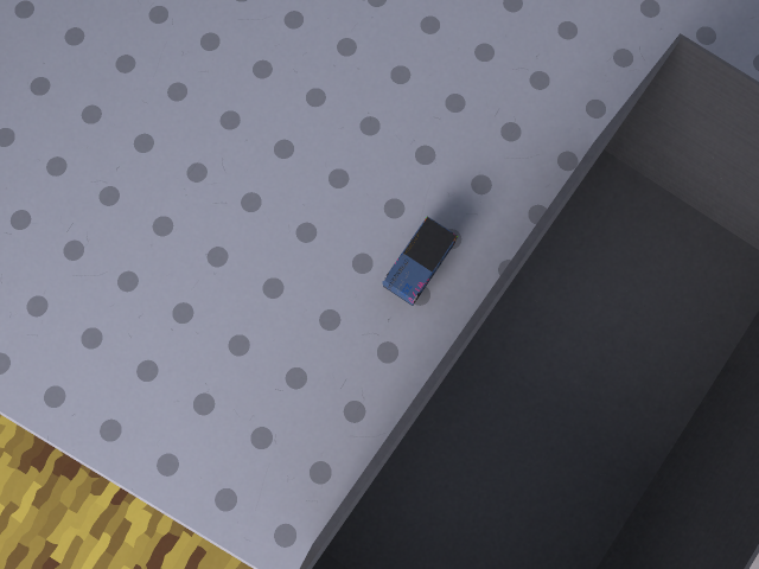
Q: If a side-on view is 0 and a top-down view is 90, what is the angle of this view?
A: ~80 deg
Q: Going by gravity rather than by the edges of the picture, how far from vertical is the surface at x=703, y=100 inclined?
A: ~0 deg
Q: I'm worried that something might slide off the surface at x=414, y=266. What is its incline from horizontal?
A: ~0 deg
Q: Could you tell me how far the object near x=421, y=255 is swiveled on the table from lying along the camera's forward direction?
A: ~38 deg
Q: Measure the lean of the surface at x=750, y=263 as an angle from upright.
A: ~90 deg
